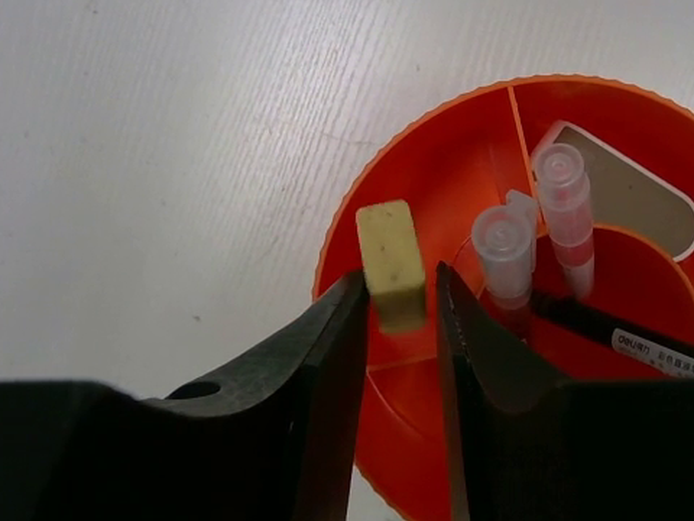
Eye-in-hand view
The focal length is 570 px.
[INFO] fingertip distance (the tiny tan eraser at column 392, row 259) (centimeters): 2
